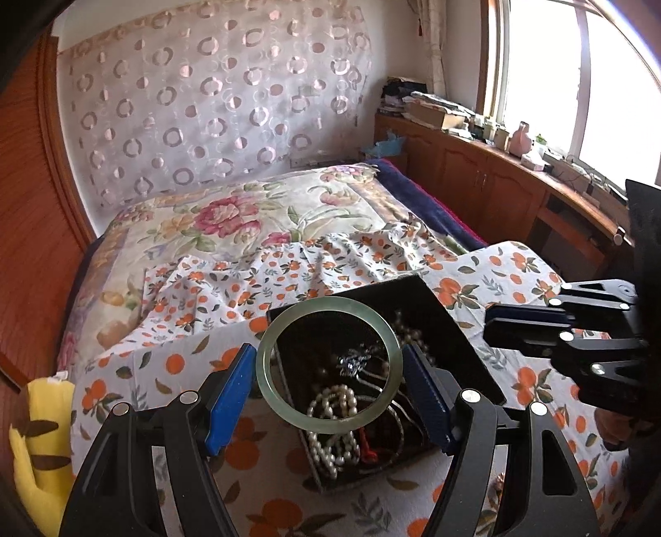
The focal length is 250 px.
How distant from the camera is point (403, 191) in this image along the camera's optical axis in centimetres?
108.9

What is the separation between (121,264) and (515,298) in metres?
1.03

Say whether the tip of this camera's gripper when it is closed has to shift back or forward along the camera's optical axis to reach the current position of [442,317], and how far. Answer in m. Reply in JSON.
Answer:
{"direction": "forward", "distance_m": 0.052}

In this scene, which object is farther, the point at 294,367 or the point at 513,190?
the point at 513,190

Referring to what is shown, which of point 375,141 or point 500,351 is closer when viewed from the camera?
point 500,351

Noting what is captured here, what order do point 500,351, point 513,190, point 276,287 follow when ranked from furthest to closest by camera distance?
point 513,190 > point 276,287 > point 500,351

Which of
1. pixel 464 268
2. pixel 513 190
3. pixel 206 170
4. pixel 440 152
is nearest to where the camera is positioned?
pixel 464 268

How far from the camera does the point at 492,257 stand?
31.8cm

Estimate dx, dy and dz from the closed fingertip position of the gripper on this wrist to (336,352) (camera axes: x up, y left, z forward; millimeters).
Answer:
(-21, -5, 63)

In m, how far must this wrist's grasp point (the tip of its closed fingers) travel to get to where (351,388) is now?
0.06

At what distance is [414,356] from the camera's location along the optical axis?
4.05 inches

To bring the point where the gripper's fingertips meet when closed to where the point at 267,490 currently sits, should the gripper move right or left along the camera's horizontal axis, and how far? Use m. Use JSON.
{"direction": "left", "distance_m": 0.044}

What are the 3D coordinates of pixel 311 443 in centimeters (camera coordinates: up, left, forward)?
(-10.7, 1.2, 14.3)

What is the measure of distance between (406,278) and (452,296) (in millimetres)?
100

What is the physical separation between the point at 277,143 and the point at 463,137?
52.57 inches

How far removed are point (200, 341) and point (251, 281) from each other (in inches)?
16.82

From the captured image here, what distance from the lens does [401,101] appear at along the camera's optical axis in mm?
1578

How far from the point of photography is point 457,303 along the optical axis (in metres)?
0.26

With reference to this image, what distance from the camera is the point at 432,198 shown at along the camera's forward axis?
1.03m

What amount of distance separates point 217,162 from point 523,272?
194.5cm

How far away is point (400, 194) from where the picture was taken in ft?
3.53

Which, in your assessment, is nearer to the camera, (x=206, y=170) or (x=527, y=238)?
(x=527, y=238)

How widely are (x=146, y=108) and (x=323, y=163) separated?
149.5 cm

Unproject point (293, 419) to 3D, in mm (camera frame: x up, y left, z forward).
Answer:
(-62, 16, 101)

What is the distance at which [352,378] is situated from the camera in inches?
6.90

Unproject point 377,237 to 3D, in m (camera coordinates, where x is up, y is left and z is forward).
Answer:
(0.136, -0.146, 0.770)

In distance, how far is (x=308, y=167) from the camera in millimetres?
1940
